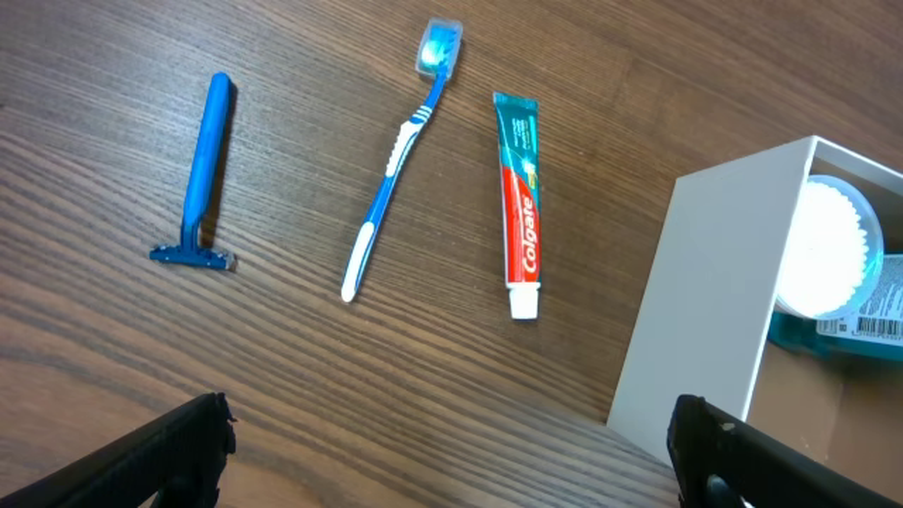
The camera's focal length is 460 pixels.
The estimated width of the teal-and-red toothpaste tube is 23 mm.
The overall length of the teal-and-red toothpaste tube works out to 143 mm.
